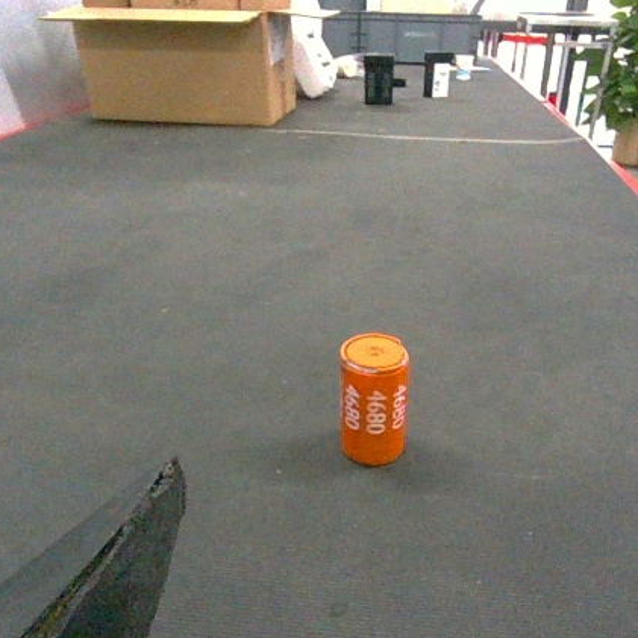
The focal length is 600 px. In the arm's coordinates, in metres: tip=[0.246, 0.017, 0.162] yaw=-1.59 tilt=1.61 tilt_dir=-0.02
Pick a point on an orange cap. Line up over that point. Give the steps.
Orange cap: at (375, 400)
Where the gripper would land: below the picture
Gap right in the picture ~ -0.002 m
Gap up in the picture ~ 0.248 m
Picture right, in the arm's axes = (cos(yaw), sin(yaw)) = (cos(-1.59), sin(-1.59)) = (-0.019, -1.000)
Picture up, in the arm's axes = (-sin(yaw), cos(yaw)) = (1.000, -0.019)
Move = gap right * picture right + gap up * picture up = -0.002 * (-0.019, -1.000) + 0.248 * (1.000, -0.019) = (0.248, -0.003) m
Goal = tip + move = (0.246, 0.017) + (0.248, -0.003) = (0.494, 0.014) m
Length of the move = sqrt(0.248**2 + (-0.003)**2) = 0.248 m
Lined up to begin with (within 0.02 m)? 0.248 >= 0.02, so no
